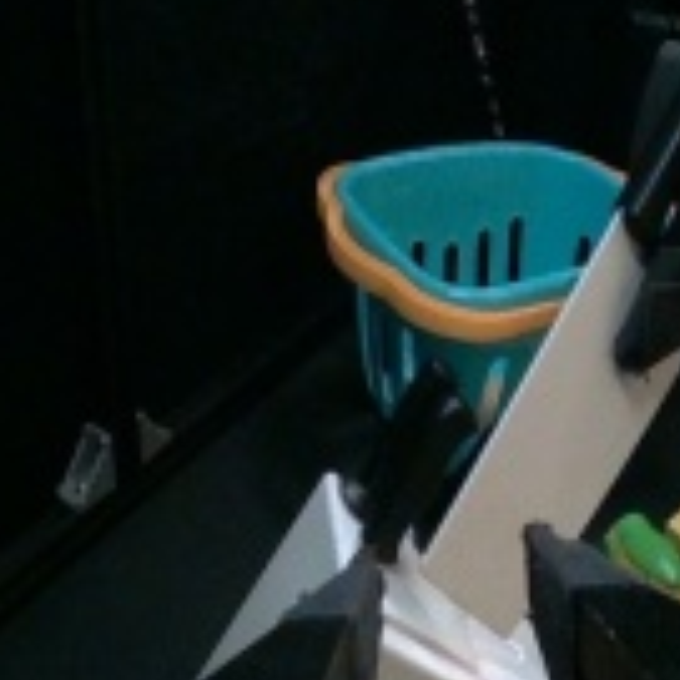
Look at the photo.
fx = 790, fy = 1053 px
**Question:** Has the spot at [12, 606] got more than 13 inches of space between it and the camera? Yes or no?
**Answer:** Yes.

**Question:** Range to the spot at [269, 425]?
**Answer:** Around 23.9 inches.

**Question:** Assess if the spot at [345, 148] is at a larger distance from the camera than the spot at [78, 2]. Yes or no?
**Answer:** Yes.

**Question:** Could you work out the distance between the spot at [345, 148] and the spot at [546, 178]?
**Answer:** Around 7.1 inches.

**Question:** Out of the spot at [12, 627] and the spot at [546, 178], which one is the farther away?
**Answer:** The spot at [546, 178].

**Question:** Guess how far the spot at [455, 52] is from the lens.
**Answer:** Around 34.0 inches.

